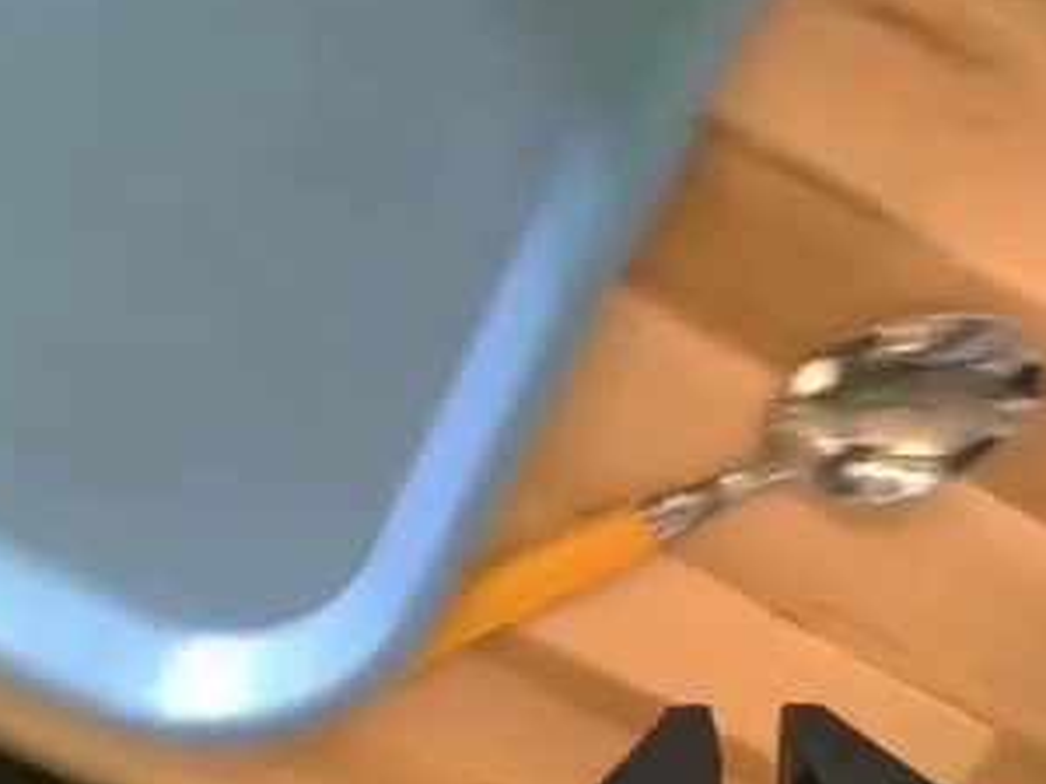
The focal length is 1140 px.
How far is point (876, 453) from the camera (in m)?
0.280
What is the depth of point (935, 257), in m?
0.266
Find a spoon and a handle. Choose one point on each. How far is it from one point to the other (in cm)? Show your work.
Spoon: at (897, 407), depth ≈ 27.7 cm
Handle: at (585, 554), depth ≈ 28.2 cm
Difference in the image plane ≈ 8.4 cm
Depth difference = 28.2 − 27.7 = 0.5 cm
Straight-line distance = √(difference in the image plane² + depth difference²) = √(8.4² + 0.5²) = 8.4 cm
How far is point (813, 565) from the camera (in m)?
0.290
